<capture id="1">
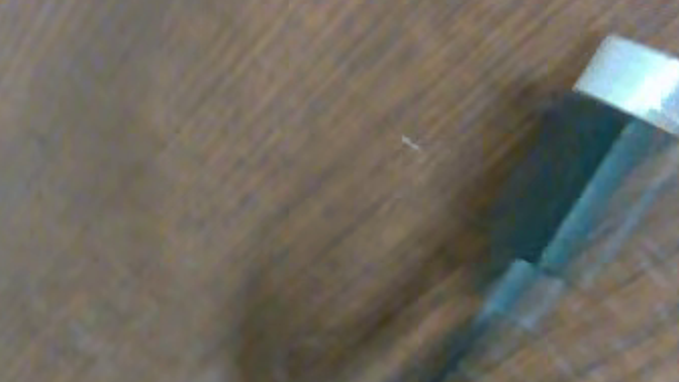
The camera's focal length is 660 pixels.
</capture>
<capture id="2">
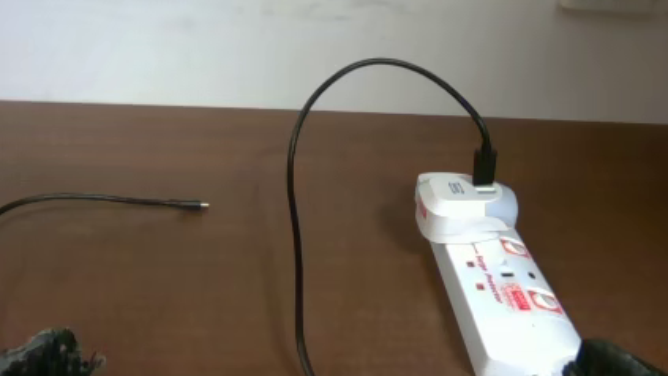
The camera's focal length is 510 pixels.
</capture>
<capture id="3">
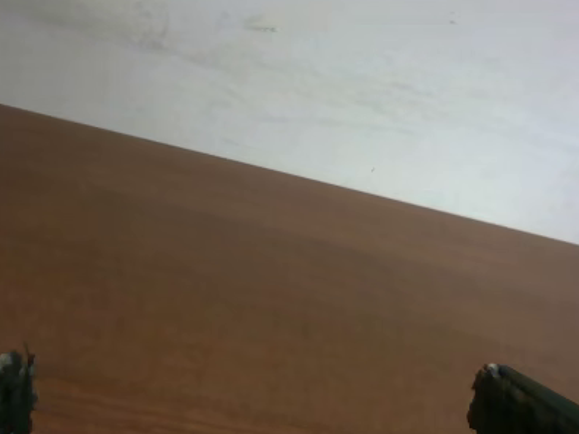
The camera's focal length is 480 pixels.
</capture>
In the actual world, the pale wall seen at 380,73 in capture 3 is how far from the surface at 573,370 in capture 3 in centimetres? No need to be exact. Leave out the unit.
36
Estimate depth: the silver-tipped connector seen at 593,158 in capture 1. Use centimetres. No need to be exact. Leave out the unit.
8
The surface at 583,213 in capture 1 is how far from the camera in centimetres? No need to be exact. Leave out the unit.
8
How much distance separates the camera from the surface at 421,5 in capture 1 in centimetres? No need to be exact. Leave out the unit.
9
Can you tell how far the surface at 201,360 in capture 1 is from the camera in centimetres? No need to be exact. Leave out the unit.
11
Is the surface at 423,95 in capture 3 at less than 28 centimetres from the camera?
No
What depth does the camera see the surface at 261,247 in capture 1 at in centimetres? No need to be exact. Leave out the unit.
10
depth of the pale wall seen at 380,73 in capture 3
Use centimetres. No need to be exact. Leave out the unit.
57
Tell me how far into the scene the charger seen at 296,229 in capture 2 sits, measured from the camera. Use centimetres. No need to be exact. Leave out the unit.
40
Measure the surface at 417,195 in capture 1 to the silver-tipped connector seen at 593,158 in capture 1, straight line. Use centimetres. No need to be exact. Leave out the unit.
2
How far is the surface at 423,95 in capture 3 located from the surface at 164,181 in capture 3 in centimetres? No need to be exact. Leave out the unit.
32
